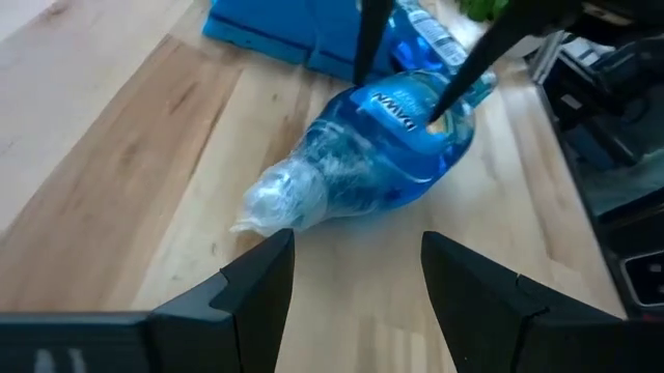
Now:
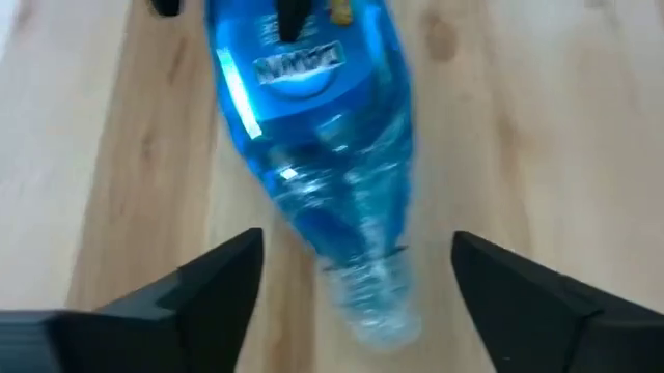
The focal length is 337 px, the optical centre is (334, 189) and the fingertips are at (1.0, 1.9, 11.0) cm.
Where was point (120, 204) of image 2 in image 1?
[78, 198]
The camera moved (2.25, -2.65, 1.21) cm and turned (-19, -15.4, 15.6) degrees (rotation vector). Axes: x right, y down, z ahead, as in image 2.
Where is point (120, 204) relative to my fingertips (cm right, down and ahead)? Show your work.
In image 1: (78, 198)
Lens distortion: small
Without the rotation = (78, 198) rotated by (19, 15.4, -15.6) degrees = (192, 141)
Shift in x = 192 - 120 = 72 px
Pixels from centre = 192 - 334 = -142 px
Depth = (focal length · move right - pixels from centre · move ahead) / shift = (337 · 2.25 - (-142) · 1.21) / 72 = (758.25 - (-171.82)) / 72 = 930.07 / 72 = 12.9 cm
Right of the camera = (x - centre x) · depth / focal length = (120 - 334) · 12.9 / 337 = -8.2 cm
Down from the camera = (y - centre y) · depth / focal length = (204 - 189) · 12.9 / 337 = 0.6 cm
Offset = (right, down, depth) - fingertips = (-8.2, 0.6, 12.9) - (1.0, 1.9, 11.0) = (-9.2, -1.3, 1.9) cm
Would closing now pinch that exact spot? no
